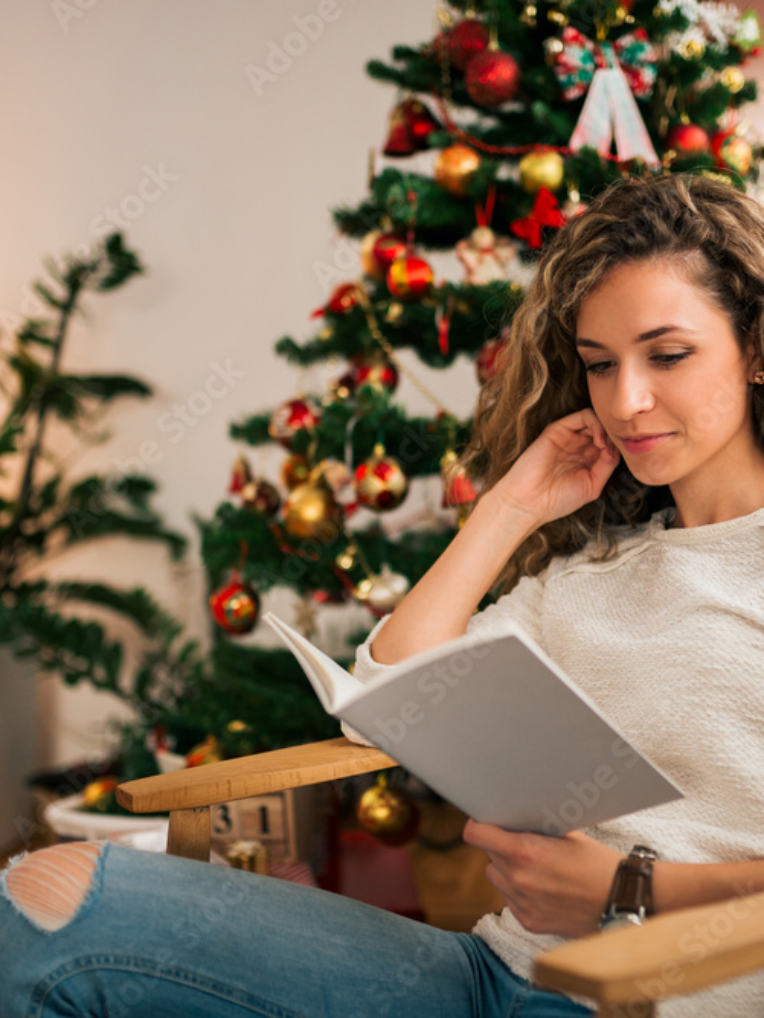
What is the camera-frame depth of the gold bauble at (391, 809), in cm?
163.9
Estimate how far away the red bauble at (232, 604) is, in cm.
175.6
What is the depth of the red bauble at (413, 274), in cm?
151.9
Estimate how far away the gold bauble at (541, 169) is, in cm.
144.3
